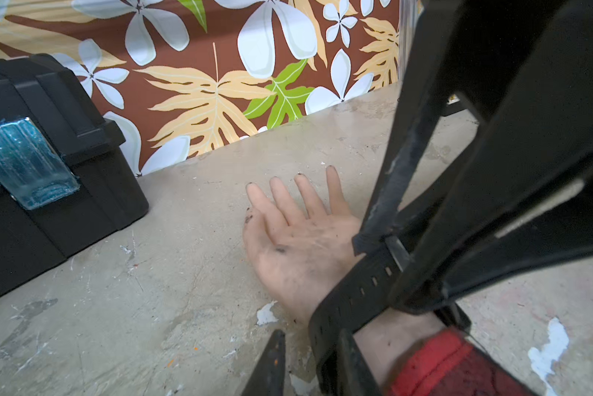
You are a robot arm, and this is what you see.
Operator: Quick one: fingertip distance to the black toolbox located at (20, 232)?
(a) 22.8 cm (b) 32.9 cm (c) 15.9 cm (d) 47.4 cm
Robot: b
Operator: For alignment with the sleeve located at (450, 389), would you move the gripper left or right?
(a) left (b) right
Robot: b
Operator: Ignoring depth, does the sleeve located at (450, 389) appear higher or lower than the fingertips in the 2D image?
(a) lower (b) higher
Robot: a
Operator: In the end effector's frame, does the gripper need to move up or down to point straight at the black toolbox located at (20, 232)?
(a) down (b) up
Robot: a
